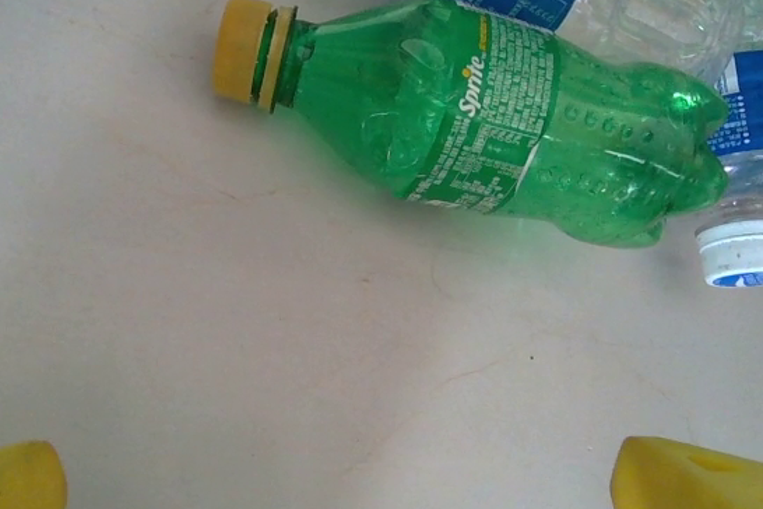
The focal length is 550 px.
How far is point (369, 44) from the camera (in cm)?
15.6
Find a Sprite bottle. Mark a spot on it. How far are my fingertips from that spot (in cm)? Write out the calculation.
Where the fingertips would meet: at (337, 468), depth ≈ 9.4 cm
Sprite bottle: at (495, 118), depth ≈ 14.9 cm
Ahead = object depth − fingertip depth = 14.9 − 9.4 = 5.5 cm
Right of the fingertips ≈ 4.4 cm
Down from the fingertips ≈ -7.4 cm
Total distance = √(ahead² + right² + down²) = √(5.5² + 4.4² + (-7.4)²) = 10.2 cm
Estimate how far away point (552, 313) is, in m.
0.22
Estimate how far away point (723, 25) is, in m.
0.19
